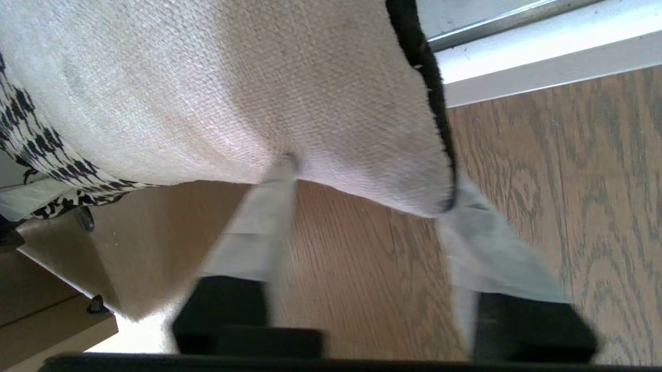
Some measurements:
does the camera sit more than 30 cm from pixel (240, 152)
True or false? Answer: False.
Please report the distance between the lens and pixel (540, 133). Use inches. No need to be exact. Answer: 8 in.
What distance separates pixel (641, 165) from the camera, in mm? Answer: 190 mm.
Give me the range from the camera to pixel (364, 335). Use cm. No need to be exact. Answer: 34 cm.
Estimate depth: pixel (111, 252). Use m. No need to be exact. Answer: 0.65 m.
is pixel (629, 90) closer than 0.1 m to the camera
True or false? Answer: False.
